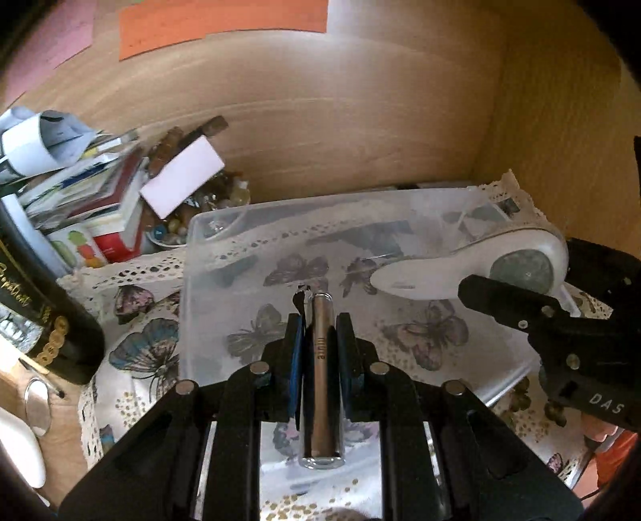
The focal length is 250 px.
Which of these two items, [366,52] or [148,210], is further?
[366,52]

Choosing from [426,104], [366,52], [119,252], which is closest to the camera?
[119,252]

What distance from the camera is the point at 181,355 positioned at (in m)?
0.09

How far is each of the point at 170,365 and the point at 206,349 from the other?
1.23 inches

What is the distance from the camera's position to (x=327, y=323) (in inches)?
4.36

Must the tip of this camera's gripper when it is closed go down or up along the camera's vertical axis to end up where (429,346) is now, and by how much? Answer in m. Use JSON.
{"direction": "down", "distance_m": 0.033}

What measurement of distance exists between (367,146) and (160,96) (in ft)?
0.82

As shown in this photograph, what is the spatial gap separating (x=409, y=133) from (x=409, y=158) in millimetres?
41

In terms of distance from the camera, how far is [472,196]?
202 millimetres

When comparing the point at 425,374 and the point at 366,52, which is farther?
the point at 366,52

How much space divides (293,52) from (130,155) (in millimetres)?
177

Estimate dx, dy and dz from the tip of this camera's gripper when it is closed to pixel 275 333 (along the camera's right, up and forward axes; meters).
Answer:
(-0.032, -0.019, 0.040)

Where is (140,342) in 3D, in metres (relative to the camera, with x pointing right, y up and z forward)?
(-0.138, -0.064, 0.143)

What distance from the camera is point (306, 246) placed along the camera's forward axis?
232mm

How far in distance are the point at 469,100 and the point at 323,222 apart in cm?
30.9

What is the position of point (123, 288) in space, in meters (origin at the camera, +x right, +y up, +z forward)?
(-0.167, -0.025, 0.158)

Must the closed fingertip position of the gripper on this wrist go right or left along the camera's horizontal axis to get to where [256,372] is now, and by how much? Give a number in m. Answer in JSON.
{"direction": "left", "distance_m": 0.022}

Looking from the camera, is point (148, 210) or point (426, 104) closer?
point (148, 210)

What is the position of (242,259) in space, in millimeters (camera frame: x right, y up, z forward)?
(-70, -1, 212)

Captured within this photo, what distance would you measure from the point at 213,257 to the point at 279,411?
0.15 m

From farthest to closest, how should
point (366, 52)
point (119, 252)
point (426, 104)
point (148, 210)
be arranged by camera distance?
point (426, 104)
point (366, 52)
point (148, 210)
point (119, 252)

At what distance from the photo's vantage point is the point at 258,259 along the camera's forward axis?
0.22 meters

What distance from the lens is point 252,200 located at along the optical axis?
0.939ft

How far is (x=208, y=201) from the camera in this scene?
0.20 meters

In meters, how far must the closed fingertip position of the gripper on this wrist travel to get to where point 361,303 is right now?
0.07

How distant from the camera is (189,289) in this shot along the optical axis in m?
0.11

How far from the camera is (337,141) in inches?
10.71
